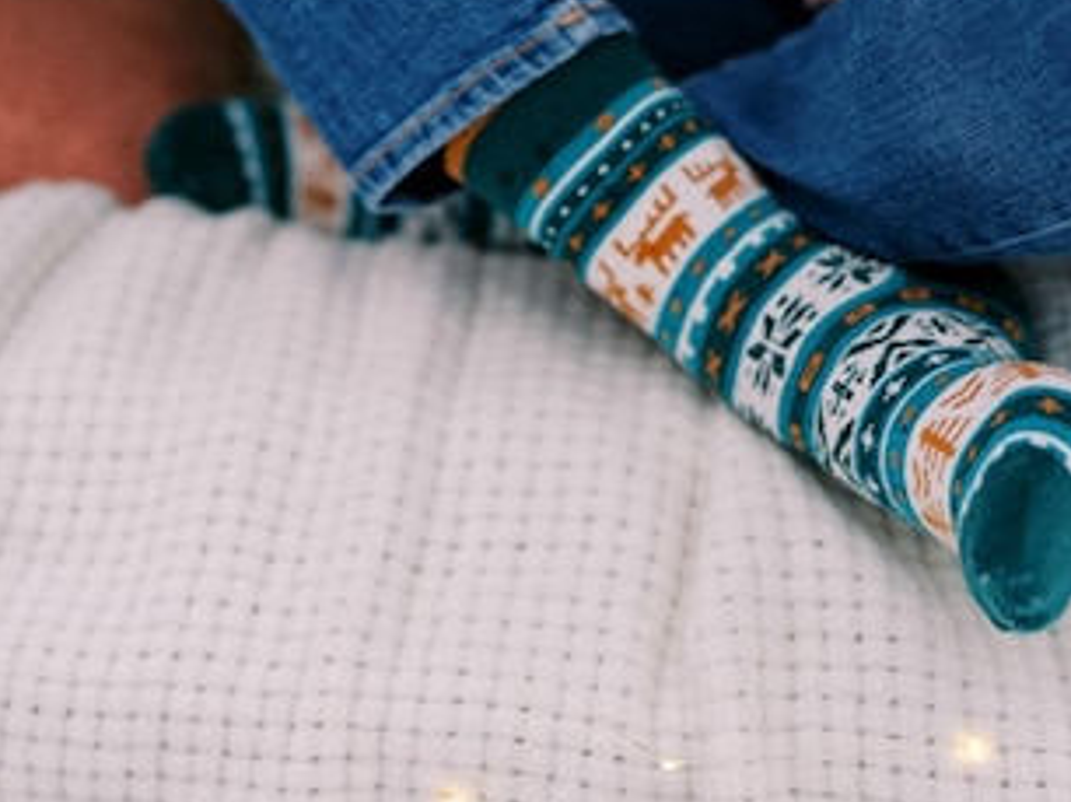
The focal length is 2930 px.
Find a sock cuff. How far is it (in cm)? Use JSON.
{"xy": [551, 117], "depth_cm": 115.4}
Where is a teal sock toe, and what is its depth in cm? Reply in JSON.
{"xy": [1030, 527], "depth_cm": 101.7}
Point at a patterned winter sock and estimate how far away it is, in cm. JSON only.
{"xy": [806, 327], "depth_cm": 112.1}
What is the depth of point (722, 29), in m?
1.365
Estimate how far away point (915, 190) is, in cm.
113.1
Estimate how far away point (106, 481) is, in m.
1.176
